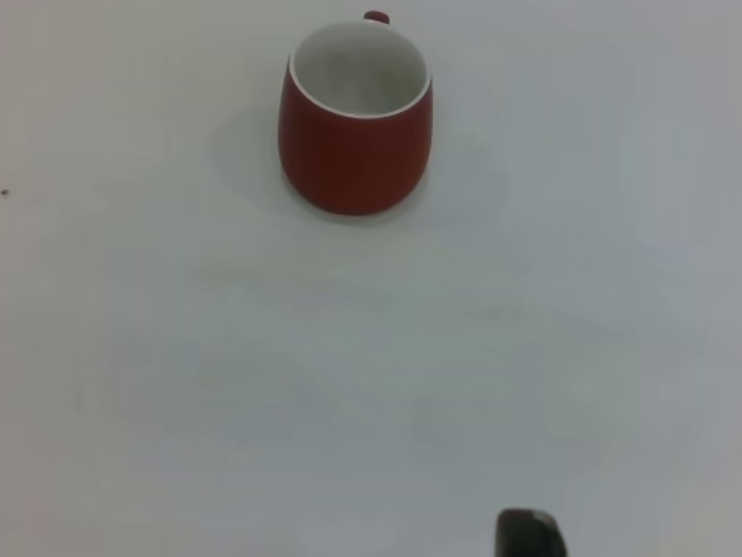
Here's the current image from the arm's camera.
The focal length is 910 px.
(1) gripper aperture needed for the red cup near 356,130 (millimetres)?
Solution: 90
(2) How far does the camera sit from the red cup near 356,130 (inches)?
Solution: 20.0
